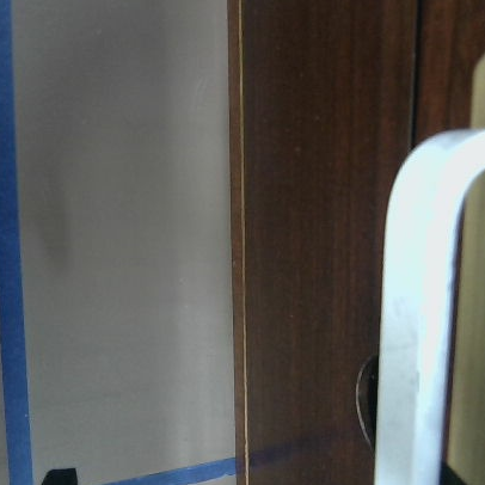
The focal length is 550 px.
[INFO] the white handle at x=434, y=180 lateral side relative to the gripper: Right.
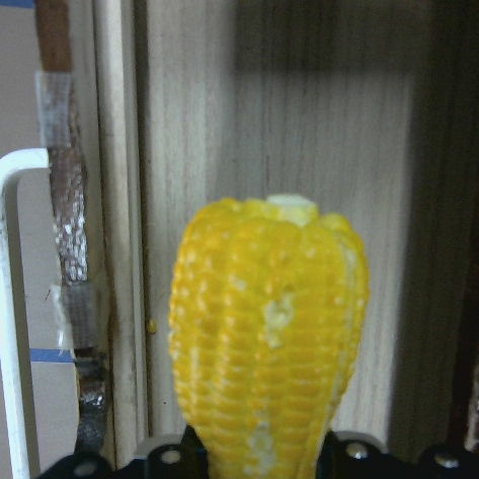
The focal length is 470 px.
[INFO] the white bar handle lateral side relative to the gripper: Left.
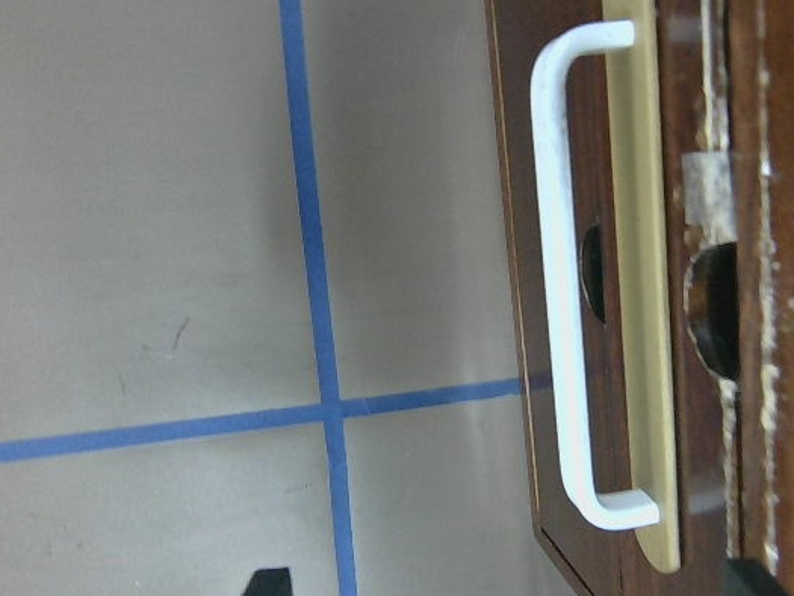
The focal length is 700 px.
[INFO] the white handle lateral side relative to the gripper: Right.
